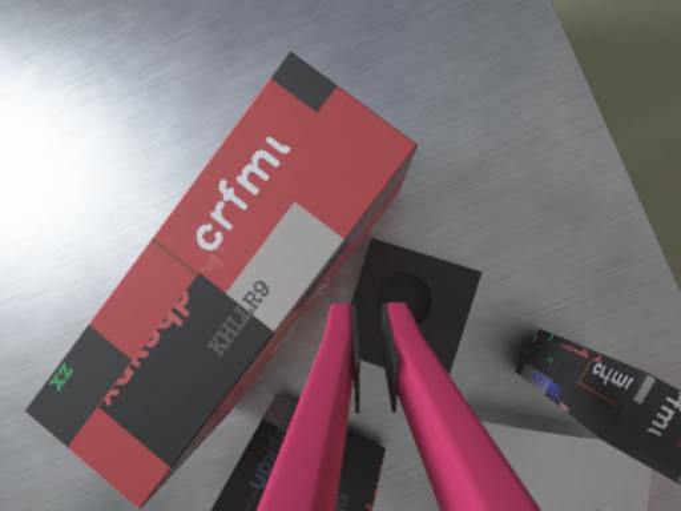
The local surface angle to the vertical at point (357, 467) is 31°.
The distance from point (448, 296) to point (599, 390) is 90 mm.
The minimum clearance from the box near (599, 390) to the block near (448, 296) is 46 mm.
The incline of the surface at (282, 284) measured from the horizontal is 0°.
